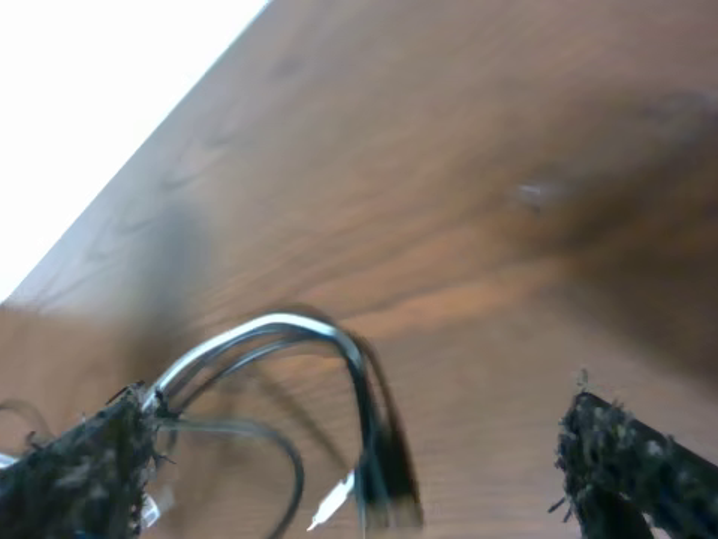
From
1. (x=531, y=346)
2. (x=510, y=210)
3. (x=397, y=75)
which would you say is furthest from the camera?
(x=397, y=75)

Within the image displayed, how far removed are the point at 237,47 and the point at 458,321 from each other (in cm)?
36.9

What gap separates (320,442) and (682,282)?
17.8 cm

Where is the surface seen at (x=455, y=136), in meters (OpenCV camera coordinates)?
(0.048, -0.066, 0.241)

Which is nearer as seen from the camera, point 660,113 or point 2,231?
point 660,113

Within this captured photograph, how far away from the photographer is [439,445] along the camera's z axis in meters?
0.206

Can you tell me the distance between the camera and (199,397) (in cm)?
34.6

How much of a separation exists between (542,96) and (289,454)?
22.0 cm

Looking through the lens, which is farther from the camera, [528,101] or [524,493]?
[528,101]

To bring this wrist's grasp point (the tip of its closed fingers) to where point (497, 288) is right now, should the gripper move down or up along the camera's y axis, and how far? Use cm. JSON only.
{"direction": "up", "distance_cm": 2.6}

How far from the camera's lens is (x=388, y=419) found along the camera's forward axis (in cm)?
22.7

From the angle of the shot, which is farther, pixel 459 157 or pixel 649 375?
pixel 459 157

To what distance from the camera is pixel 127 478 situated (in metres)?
0.087

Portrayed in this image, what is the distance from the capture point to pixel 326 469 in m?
0.245

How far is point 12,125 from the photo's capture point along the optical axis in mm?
540

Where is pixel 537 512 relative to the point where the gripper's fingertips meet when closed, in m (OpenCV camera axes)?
(0.066, 0.051, 0.077)

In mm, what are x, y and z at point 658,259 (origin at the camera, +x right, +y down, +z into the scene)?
(101, -3, 166)

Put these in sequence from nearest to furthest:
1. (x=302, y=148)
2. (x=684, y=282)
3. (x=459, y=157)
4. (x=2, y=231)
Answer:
(x=684, y=282) < (x=459, y=157) < (x=302, y=148) < (x=2, y=231)

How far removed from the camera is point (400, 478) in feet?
0.704

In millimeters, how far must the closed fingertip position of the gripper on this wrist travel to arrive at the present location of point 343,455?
156

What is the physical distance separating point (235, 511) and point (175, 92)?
1.420 feet

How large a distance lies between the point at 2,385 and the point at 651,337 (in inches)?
36.46

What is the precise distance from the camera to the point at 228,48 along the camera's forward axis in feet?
1.529

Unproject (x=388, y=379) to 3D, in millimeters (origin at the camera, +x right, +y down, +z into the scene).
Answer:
(14, 52, 233)

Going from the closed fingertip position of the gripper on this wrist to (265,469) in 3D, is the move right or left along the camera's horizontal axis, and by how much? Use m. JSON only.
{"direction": "left", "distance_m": 0.051}

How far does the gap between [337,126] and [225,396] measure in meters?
0.193

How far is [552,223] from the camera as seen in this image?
195mm
